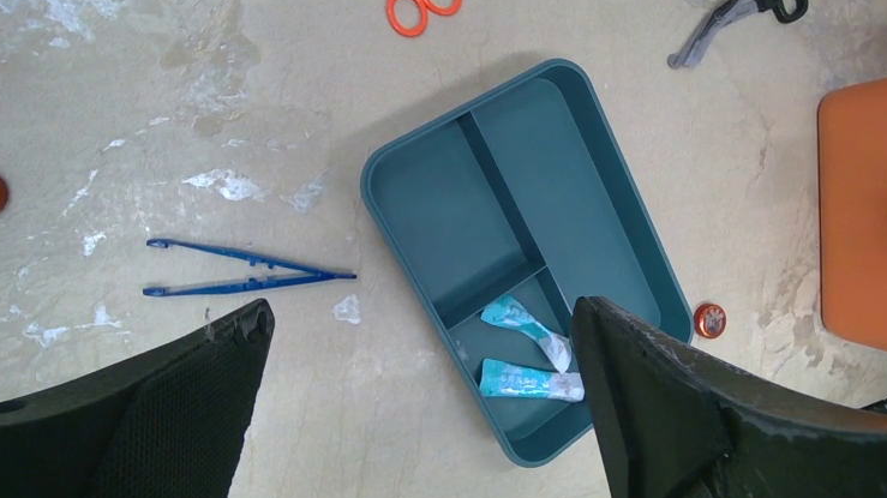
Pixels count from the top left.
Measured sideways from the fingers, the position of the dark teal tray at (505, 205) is four centimetres to the right.
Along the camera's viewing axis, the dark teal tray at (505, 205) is thirty-two centimetres out.
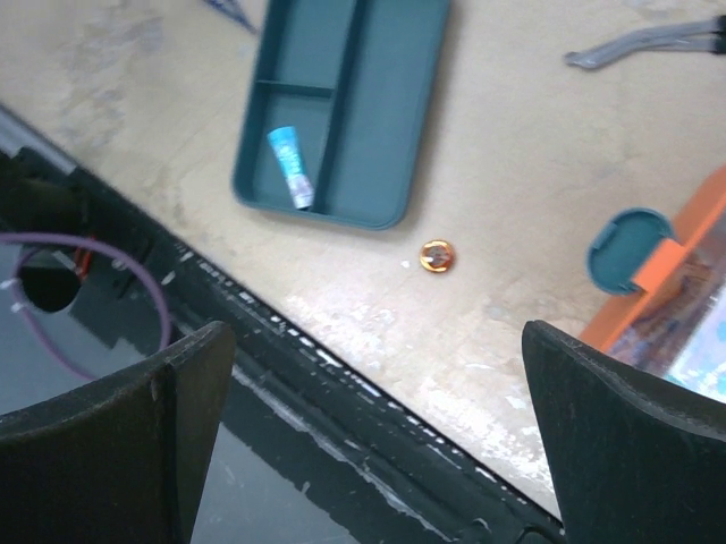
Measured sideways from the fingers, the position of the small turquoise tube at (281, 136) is nine centimetres to the left.
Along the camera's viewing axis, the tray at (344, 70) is forty-one centimetres out.
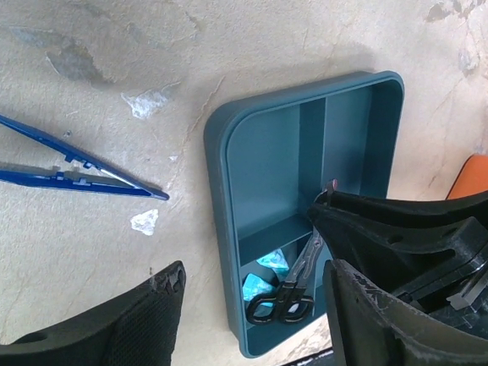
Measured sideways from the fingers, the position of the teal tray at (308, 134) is three centimetres to the right.
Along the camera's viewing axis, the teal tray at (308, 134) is twenty-five centimetres out.
